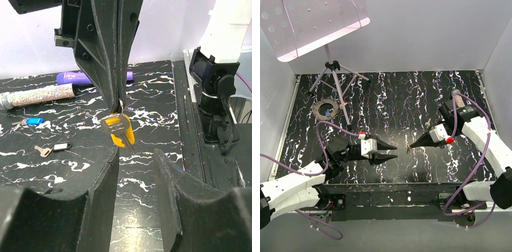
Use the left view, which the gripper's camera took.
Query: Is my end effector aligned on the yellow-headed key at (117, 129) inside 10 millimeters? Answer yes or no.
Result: no
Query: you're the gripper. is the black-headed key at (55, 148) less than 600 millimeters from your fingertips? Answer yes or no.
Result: yes
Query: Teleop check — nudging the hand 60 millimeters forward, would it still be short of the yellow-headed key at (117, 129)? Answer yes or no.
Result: no
